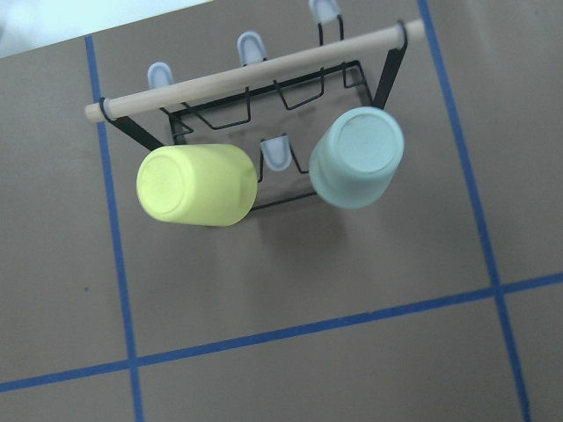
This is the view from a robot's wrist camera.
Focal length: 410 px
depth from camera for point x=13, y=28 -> 25.1 inches
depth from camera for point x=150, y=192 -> 12.4 inches
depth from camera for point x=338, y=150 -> 12.1 inches
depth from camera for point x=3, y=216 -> 19.4 inches
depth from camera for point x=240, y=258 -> 18.2 inches
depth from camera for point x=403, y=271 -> 17.5 inches
